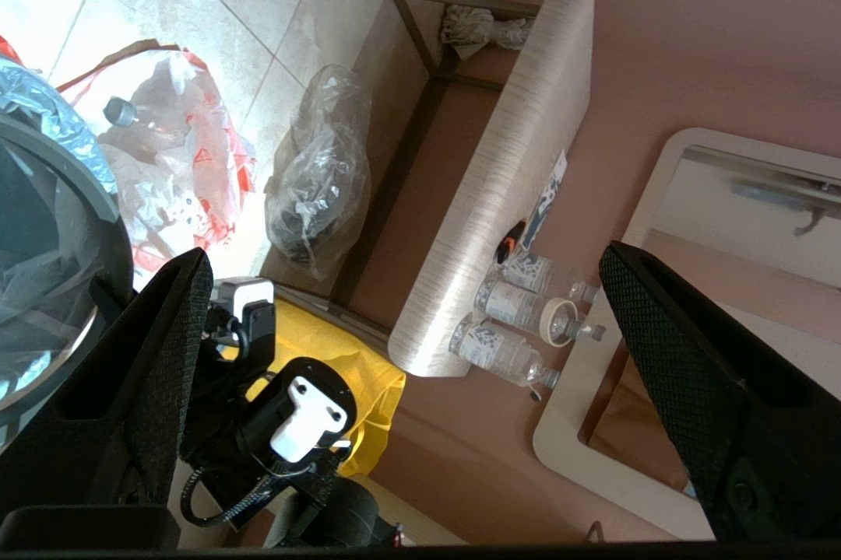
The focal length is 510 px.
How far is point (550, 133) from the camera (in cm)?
88.4
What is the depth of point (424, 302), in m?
0.767
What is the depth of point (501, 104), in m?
0.782
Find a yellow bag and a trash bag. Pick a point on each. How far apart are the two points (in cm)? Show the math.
Yellow bag: at (307, 337), depth: about 86.8 cm
Trash bag: at (318, 197), depth: about 85.3 cm
Difference in the image plane: about 23.8 cm
Depth difference = 86.8 - 85.3 = 1.5 cm
Total distance = sqrt(difference in the image plane^2 + depth difference^2) = sqrt(23.8^2 + 1.5^2) = 23.8 cm
